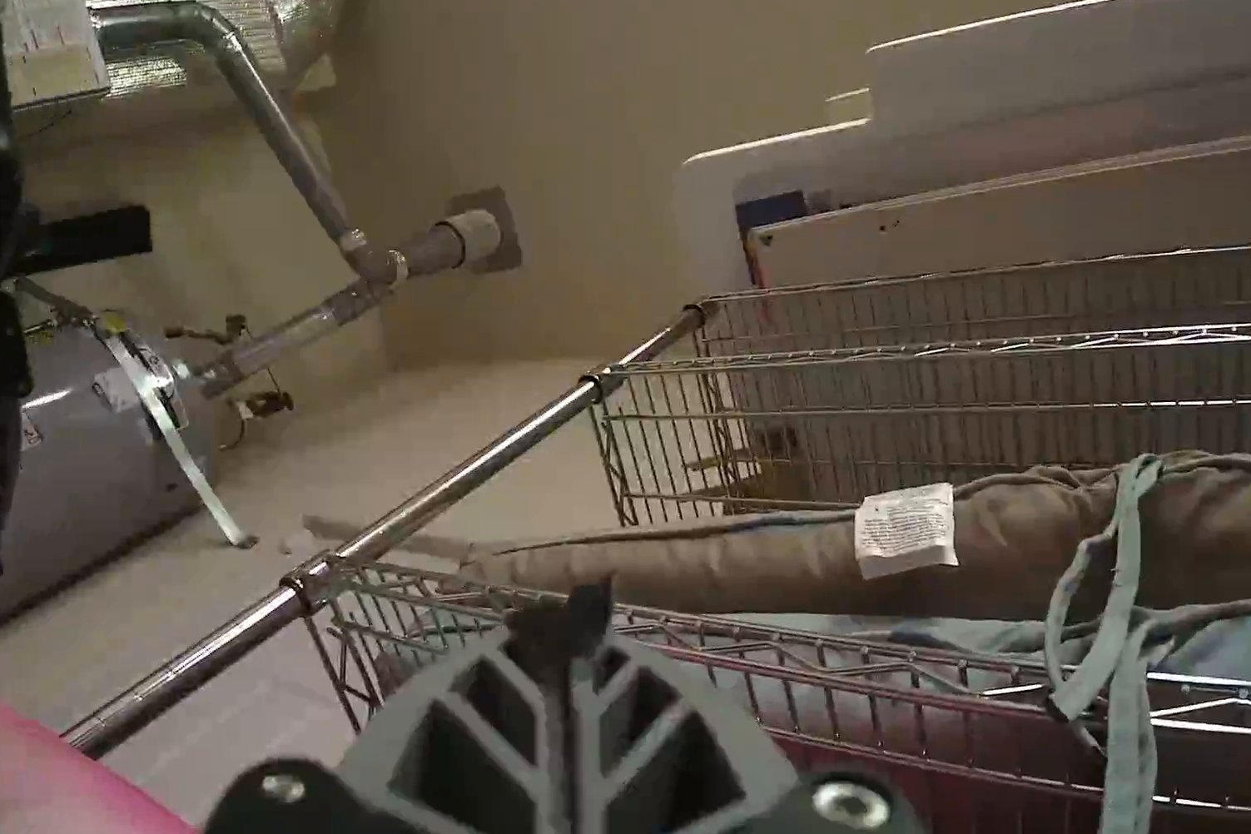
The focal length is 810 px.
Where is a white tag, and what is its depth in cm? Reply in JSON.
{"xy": [901, 530], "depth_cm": 42.2}
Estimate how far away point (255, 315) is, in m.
2.916
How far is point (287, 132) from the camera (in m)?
2.264
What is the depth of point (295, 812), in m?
0.073
